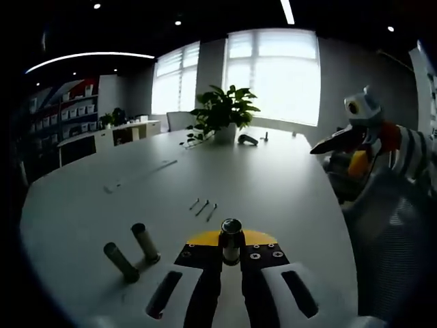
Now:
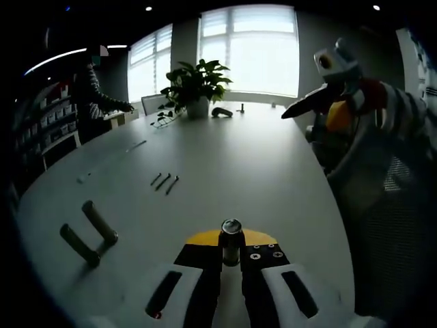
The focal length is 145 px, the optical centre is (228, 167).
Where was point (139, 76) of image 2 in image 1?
[164, 90]
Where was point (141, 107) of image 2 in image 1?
[164, 121]
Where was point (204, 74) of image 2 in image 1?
[234, 100]
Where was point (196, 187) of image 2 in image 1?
[234, 216]
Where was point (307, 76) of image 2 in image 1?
[327, 105]
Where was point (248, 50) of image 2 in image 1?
[272, 75]
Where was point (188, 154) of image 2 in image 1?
[222, 182]
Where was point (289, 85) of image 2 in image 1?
[309, 113]
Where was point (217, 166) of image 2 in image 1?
[251, 197]
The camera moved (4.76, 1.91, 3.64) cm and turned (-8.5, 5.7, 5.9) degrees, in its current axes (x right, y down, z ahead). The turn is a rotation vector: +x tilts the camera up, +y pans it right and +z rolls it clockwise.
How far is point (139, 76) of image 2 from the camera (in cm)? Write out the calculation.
In image 1: (164, 90)
Lens distortion: too large to triangulate
Estimated depth ~ 266.8 cm
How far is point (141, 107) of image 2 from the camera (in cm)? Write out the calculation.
In image 1: (164, 121)
Lens distortion: too large to triangulate
Estimated depth ~ 305.3 cm
